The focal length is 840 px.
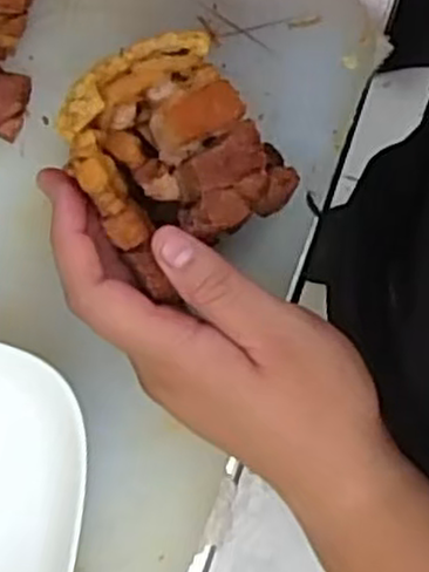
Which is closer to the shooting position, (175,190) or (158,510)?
(175,190)

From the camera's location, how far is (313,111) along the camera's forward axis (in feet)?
1.225

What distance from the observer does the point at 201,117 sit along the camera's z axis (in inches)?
12.06

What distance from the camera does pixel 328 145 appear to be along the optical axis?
37.1 centimetres

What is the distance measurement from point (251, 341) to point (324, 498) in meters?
0.063

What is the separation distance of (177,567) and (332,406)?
0.370 ft

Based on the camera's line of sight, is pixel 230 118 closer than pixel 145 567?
Yes

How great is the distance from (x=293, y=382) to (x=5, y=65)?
7.97 inches

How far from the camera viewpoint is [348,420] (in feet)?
0.955

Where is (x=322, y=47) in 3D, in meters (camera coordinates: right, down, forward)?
(0.050, -0.109, 0.378)

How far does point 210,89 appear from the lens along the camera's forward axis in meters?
0.310

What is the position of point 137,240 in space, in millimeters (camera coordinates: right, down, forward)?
(-27, -16, 296)

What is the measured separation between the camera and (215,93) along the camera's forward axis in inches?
12.21

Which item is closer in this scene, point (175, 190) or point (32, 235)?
point (175, 190)

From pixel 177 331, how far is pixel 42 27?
6.91 inches

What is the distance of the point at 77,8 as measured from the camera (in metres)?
0.382

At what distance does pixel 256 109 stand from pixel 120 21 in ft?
0.252

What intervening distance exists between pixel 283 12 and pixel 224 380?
18.5 centimetres

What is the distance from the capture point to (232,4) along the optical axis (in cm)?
38.0

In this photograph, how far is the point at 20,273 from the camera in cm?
36.4

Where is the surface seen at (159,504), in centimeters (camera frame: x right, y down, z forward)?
(-2.2, 8.8, 35.3)
